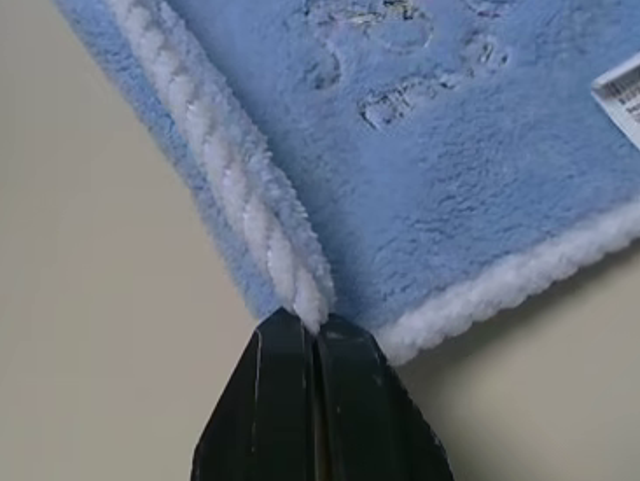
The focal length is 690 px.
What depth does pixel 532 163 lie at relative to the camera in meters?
0.151

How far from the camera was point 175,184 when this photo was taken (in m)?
0.179

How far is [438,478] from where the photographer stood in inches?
3.31

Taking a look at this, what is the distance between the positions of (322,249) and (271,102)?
3.9 cm

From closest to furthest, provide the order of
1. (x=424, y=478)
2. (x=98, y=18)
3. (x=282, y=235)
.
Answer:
1. (x=424, y=478)
2. (x=282, y=235)
3. (x=98, y=18)

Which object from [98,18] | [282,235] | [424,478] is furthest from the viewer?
[98,18]

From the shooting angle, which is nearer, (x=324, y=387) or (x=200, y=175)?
(x=324, y=387)

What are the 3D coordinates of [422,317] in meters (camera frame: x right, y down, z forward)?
(0.020, 0.016, 0.141)

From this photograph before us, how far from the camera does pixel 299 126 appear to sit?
0.522ft

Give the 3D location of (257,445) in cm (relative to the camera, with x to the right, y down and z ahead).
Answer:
(-0.8, 2.6, 8.6)

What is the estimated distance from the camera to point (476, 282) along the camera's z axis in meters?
0.143

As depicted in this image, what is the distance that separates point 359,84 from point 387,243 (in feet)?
0.130

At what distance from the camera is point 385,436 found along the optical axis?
89mm

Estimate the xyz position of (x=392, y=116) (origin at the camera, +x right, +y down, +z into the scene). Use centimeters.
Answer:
(1.6, -2.7, 15.8)

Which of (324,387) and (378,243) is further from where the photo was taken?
(378,243)

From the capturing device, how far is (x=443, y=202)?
0.149m

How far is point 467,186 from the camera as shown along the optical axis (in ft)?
0.490

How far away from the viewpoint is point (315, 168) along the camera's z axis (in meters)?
0.155

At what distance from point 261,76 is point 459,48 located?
0.045 metres

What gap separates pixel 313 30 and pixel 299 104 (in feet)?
0.067

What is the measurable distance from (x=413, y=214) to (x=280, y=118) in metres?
0.038

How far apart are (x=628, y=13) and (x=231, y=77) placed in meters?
0.089
